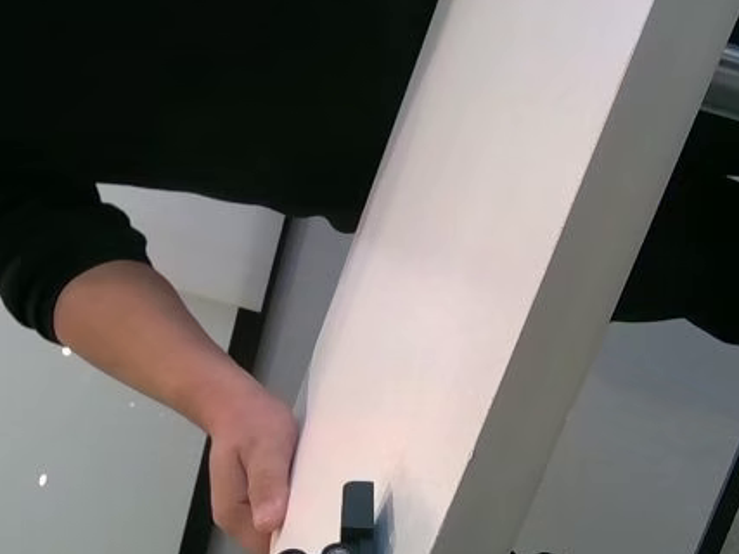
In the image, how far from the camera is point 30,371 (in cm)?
125.4

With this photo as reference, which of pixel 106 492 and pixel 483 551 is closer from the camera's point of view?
pixel 483 551

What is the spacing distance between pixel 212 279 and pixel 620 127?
1.183m

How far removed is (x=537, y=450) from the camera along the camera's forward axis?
12.5 cm

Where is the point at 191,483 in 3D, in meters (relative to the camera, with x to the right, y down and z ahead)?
(-0.348, 0.404, 1.298)

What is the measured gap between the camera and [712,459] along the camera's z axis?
1.268 m

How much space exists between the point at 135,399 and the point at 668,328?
102.5cm

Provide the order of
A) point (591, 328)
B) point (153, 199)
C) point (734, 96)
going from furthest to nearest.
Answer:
1. point (153, 199)
2. point (734, 96)
3. point (591, 328)

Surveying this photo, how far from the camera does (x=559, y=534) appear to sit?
1.364 metres

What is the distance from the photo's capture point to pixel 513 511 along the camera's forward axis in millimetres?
126

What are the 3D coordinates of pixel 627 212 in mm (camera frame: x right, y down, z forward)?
(46, -12, 123)

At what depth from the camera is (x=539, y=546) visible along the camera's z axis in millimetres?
1364

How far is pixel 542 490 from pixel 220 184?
1.041 metres

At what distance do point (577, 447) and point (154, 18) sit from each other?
3.772ft

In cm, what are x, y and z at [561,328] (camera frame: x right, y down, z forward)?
(3.5, 0.9, 12.3)

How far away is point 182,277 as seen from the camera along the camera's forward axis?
1.251 metres

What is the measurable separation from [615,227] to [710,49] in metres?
0.036

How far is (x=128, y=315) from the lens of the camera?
0.495 metres

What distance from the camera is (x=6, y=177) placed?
0.558 metres

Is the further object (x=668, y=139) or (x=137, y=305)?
(x=137, y=305)

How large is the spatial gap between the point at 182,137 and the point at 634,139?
1.518 ft

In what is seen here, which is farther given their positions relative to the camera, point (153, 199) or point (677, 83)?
point (153, 199)

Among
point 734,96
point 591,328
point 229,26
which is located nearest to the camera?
point 591,328
